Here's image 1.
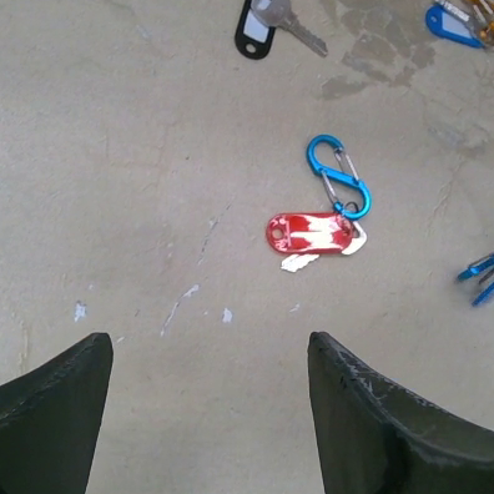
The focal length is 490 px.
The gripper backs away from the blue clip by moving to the left.
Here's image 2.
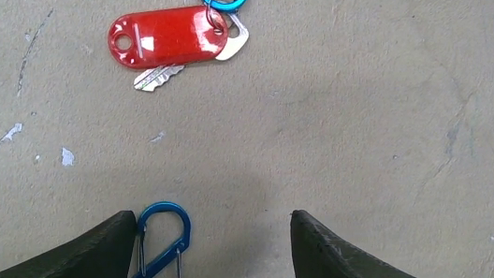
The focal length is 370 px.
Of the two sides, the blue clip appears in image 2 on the left.
